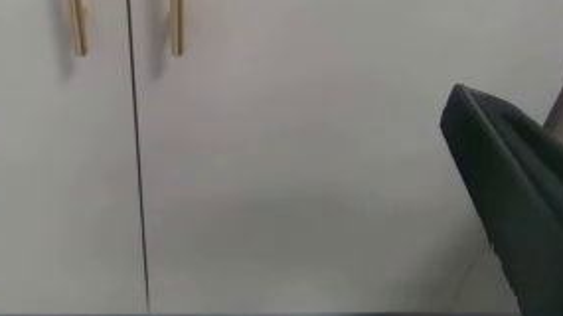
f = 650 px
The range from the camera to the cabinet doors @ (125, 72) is 0.570 m.
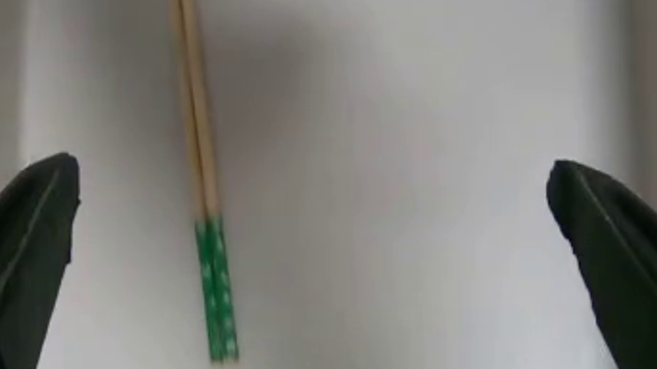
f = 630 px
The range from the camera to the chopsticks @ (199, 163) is 0.336 m.
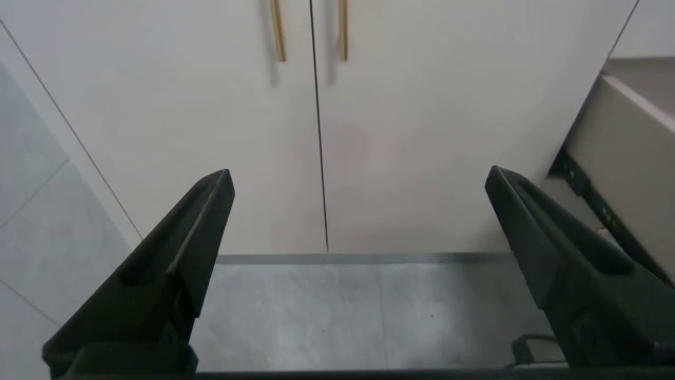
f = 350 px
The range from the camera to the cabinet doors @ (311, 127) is 0.550 m.
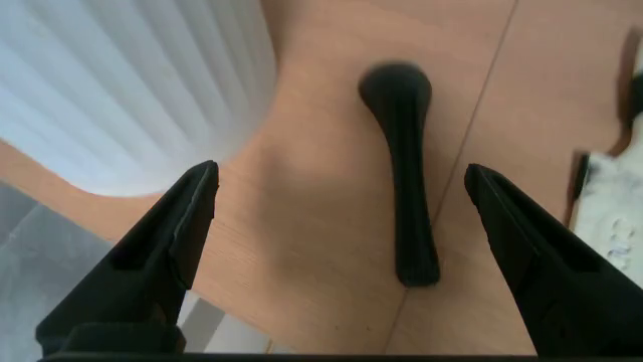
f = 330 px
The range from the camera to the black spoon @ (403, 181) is 0.198 m.
